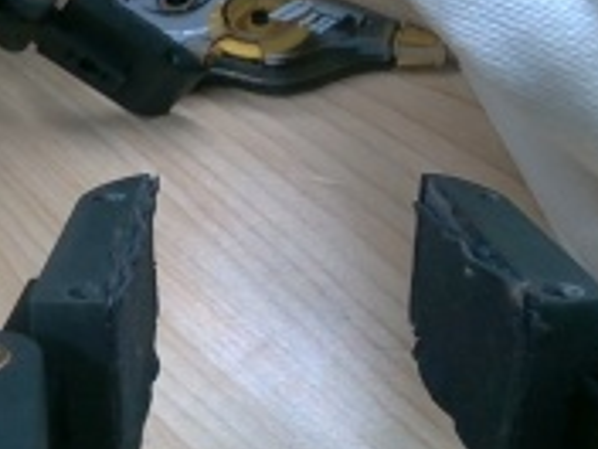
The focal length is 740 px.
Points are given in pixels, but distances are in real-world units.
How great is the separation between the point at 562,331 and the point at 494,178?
114 mm

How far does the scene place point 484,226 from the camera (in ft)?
0.287

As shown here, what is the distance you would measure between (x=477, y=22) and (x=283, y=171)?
9.7 centimetres

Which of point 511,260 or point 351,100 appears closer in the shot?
point 511,260

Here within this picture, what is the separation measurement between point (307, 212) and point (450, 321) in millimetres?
92

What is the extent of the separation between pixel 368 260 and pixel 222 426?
1.96 inches

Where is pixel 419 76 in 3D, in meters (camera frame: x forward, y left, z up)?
(0.208, -0.033, 0.041)

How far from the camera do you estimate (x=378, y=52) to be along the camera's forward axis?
0.206 metres

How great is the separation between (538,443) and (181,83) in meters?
0.138

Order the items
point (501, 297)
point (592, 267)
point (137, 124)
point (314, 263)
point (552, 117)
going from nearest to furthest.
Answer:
point (501, 297) < point (552, 117) < point (592, 267) < point (314, 263) < point (137, 124)

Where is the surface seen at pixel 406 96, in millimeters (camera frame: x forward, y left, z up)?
(203, -29, 35)

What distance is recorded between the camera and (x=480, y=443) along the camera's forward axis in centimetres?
8.5

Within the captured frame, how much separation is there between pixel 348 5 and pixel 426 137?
0.162ft

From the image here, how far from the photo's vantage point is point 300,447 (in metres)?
0.144

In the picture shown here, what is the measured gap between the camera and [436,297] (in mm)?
94

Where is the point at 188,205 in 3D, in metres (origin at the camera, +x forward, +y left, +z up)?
(0.183, 0.028, 0.005)

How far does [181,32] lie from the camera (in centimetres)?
20.9

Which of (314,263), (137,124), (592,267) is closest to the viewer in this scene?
(592,267)

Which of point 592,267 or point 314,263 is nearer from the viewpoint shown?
point 592,267

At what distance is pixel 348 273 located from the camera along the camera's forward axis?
0.552 feet

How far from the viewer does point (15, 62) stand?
0.225 metres

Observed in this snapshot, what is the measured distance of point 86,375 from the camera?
0.071 meters

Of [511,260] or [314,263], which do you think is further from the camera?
[314,263]
